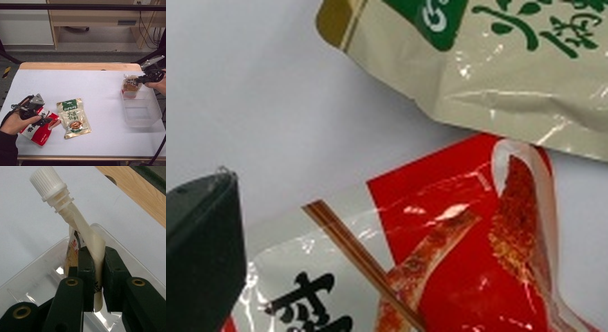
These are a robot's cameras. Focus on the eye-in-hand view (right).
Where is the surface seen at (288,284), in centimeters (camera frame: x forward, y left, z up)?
(16.1, 3.2, -3.9)

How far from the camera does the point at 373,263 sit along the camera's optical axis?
154 millimetres

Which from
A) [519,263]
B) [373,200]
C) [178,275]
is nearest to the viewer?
[178,275]

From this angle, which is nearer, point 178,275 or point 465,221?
point 178,275

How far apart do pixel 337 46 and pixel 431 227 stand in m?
0.063

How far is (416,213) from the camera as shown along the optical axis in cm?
15.9

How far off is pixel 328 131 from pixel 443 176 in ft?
0.167

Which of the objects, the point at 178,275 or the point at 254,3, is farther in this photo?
the point at 254,3

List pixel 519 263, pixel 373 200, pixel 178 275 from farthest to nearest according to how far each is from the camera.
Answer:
pixel 373 200, pixel 519 263, pixel 178 275

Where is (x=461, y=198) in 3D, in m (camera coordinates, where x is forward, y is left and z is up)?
(0.157, -0.024, -0.011)

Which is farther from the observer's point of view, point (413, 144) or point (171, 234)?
point (413, 144)

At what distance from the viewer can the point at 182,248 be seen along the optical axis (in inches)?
2.88

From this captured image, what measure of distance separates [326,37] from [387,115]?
49mm

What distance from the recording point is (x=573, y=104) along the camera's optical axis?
0.166 m

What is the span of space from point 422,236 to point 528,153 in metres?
0.047

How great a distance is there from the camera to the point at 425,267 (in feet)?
0.488

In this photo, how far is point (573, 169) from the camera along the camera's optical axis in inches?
6.99

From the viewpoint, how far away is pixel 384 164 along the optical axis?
0.598 feet

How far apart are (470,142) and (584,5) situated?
0.251 feet

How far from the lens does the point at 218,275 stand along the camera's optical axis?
0.278 feet

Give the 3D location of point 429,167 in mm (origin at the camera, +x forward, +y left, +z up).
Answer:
(164, -14, 0)

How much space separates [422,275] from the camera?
14.8 centimetres

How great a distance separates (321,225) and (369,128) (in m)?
0.044
